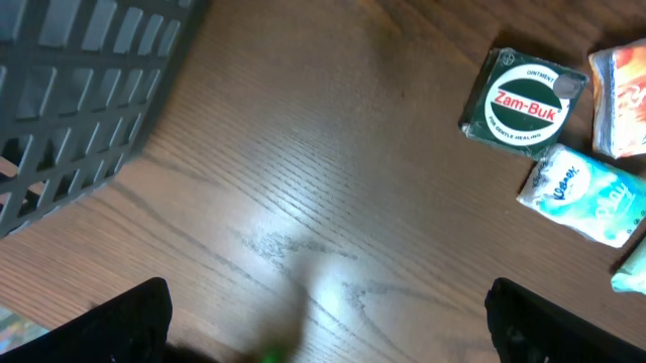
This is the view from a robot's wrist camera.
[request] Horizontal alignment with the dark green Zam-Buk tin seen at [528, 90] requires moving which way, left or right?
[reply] right
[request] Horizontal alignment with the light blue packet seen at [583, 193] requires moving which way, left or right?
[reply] right
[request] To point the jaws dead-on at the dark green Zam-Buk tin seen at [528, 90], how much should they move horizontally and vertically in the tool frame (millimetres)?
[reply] 142 right / 30 up
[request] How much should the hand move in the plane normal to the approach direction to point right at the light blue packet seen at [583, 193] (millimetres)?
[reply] 186 right / 37 down
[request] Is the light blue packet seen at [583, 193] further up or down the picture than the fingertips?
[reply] up
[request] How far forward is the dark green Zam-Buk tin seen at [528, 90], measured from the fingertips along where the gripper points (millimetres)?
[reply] 161
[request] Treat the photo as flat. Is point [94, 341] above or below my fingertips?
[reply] below
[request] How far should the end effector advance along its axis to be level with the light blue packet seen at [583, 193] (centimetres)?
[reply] 13.5
